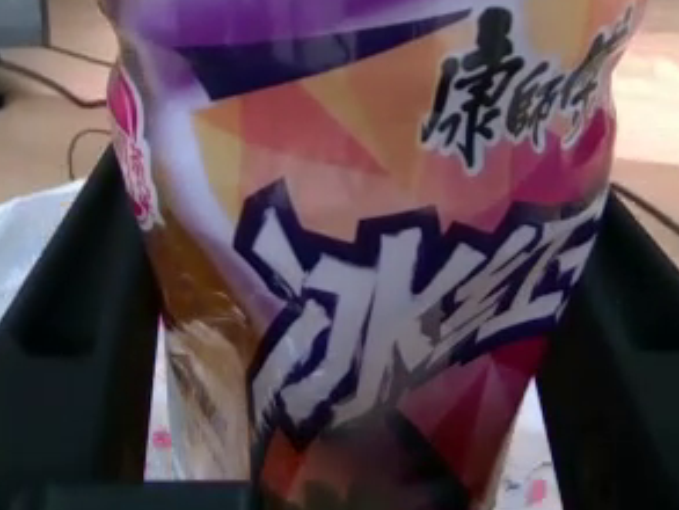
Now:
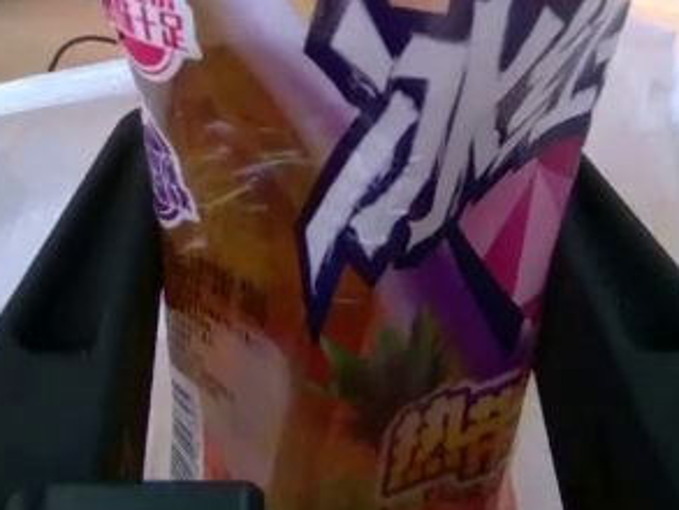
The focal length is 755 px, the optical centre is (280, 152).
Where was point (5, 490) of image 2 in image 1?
on the gripper
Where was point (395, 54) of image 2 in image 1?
moved
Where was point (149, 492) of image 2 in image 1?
on the gripper
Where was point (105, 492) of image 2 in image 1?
on the gripper
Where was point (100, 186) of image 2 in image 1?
on the gripper
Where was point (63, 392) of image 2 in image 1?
on the gripper
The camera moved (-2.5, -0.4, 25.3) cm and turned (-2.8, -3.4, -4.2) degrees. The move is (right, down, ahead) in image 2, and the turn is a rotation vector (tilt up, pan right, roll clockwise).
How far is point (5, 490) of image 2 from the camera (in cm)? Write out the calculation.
In image 1: it moves with the camera, so can't triangulate
Estimated depth ≈ 6.5 cm
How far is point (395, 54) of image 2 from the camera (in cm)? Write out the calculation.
In image 1: it moved, so can't triangulate
Estimated depth ≈ 6.6 cm
